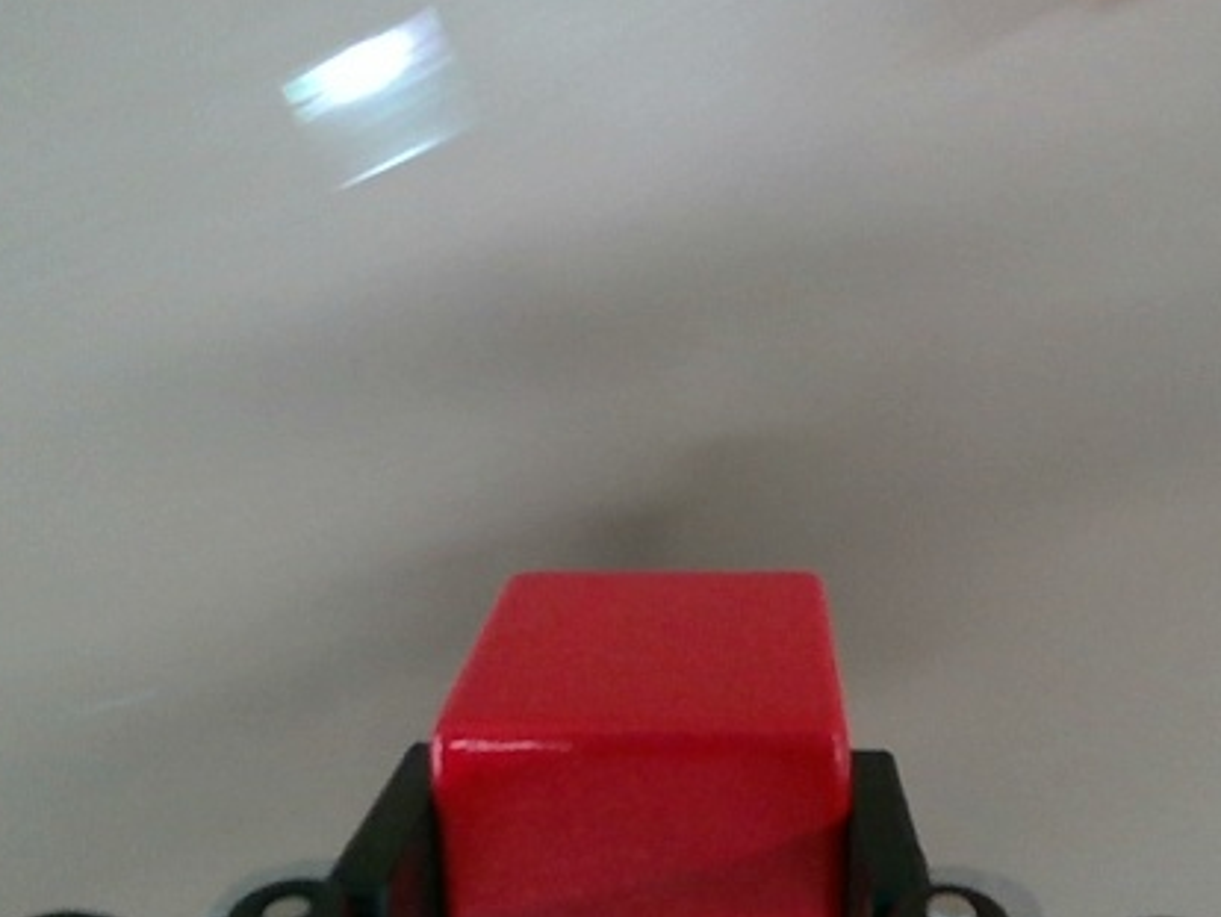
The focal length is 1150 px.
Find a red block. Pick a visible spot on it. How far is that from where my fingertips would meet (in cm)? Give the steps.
Where the fingertips would meet: pixel (648, 807), depth: about 16.4 cm
Red block: pixel (641, 732), depth: about 13.6 cm
Ahead = object depth - fingertip depth = 13.6 - 16.4 = -2.8 cm
Right of the fingertips: about 0.1 cm
Down from the fingertips: about -2.0 cm
Total distance = sqrt(ahead^2 + right^2 + down^2) = sqrt((-2.8)^2 + 0.1^2 + (-2.0)^2) = 3.4 cm
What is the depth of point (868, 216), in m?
0.288
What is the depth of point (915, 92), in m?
0.283
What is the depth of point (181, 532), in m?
0.288
